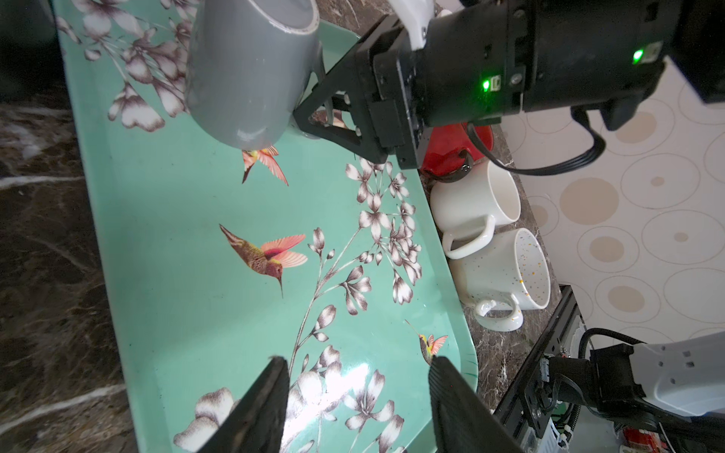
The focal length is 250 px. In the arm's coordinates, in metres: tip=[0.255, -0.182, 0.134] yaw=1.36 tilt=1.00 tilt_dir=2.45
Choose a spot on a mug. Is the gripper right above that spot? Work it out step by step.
Mug: pixel (247, 71)
Spot straight below the gripper: (263, 352)
Error right in the picture ≈ -0.052 m
Error up in the picture ≈ 0.152 m
Picture right, in the arm's axes = (cos(yaw), sin(yaw)) = (cos(1.36), sin(1.36)) = (0.209, 0.978)
Picture up, in the arm's axes = (-sin(yaw), cos(yaw)) = (-0.978, 0.209)
Move = error right × picture right + error up × picture up = -0.052 × (0.209, 0.978) + 0.152 × (-0.978, 0.209) = (-0.160, -0.019) m
New position = tip + move = (0.255, -0.182) + (-0.160, -0.019) = (0.095, -0.201) m
Length of the move = √((-0.160)² + (-0.019)²) = 0.161 m
Lined up (within 0.02 m)? 0.161 ≥ 0.02, so no
